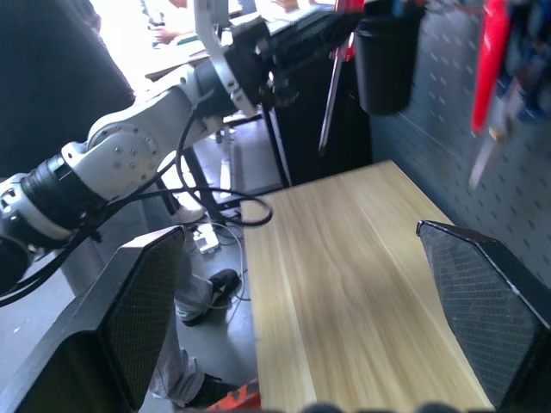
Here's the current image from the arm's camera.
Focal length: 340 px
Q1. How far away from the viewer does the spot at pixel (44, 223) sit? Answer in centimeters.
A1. about 26.6 cm

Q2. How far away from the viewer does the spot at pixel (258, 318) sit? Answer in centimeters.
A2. about 41.7 cm

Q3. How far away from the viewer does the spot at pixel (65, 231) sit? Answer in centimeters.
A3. about 27.6 cm

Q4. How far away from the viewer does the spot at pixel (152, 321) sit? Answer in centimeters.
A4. about 7.8 cm

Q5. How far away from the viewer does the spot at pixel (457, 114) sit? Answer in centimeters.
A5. about 44.0 cm

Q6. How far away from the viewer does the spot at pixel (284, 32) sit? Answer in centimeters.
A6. about 27.8 cm

